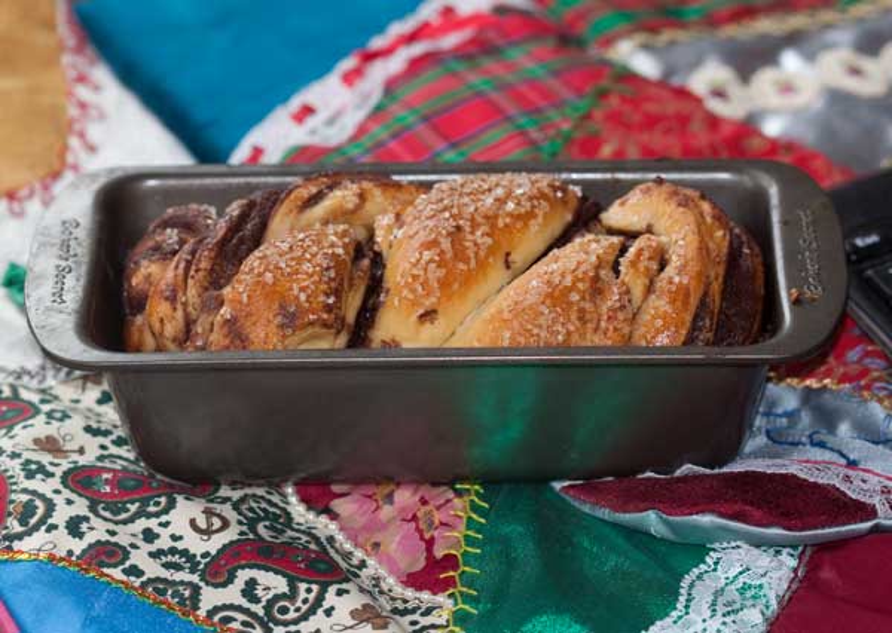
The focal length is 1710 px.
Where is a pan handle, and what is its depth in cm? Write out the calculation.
Position in the image: (64, 271)
Edge pixels: (52, 358), (79, 176)
Apparent span = √((79 - 52)² + (358 - 176)²) = 184 px
Real span ≈ 6.5 cm
Distance = focal length × real span / apparent span = 1710 × 6.5 / 184 = 60.4 cm
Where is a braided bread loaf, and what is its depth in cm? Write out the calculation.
Position in the image: (445, 268)
Edge pixels: (128, 272), (761, 263)
Apparent span = √((761 - 128)² + (272 - 263)²) = 633 px
Real span ≈ 22.0 cm
Distance = focal length × real span / apparent span = 1710 × 22.0 / 633 = 59.4 cm
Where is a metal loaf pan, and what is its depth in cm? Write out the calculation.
Position in the image: (431, 387)
Edge pixels: (51, 351), (830, 333)
Apparent span = √((830 - 51)² + (351 - 333)²) = 779 px
Real span ≈ 26.7 cm
Distance = focal length × real span / apparent span = 1710 × 26.7 / 779 = 58.6 cm
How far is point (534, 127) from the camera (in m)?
0.796
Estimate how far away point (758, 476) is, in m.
0.594
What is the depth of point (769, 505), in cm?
58.0
